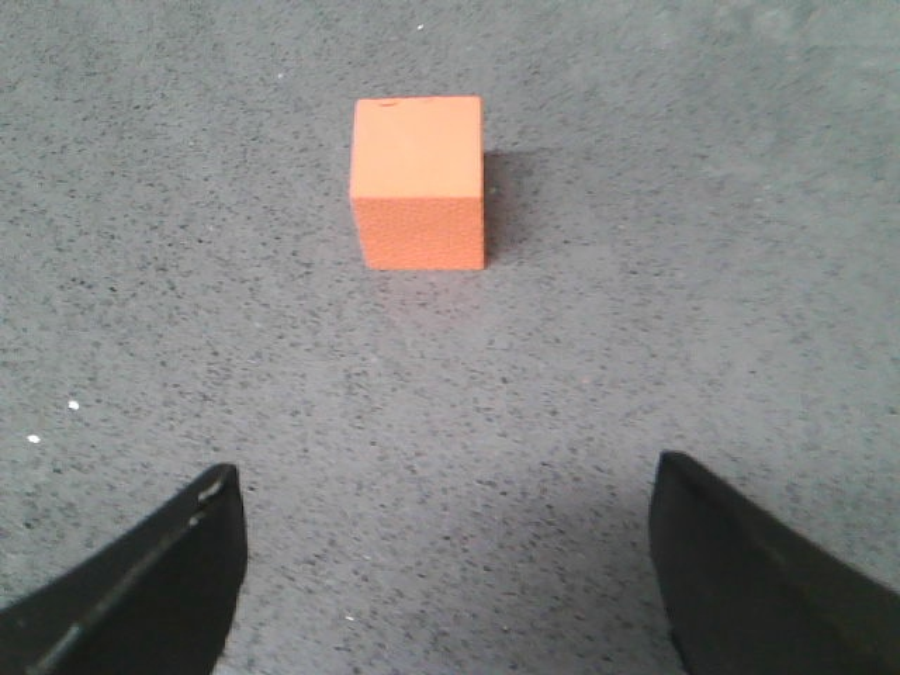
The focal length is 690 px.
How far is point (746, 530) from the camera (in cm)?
8.8
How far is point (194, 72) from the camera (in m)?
0.433
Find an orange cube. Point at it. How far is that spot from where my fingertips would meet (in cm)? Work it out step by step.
Where the fingertips would meet: at (463, 511), depth ~ 11.7 cm
Orange cube: at (416, 183), depth ~ 30.6 cm
Forward = object depth - fingertip depth = 30.6 - 11.7 = 18.9 cm
Right of the fingertips ~ -1.6 cm
Down from the fingertips ~ -9.3 cm
Distance = sqrt(forward**2 + right**2 + down**2) = sqrt(18.9**2 + (-1.6)**2 + (-9.3)**2) = 21.1 cm
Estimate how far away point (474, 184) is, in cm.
30.4
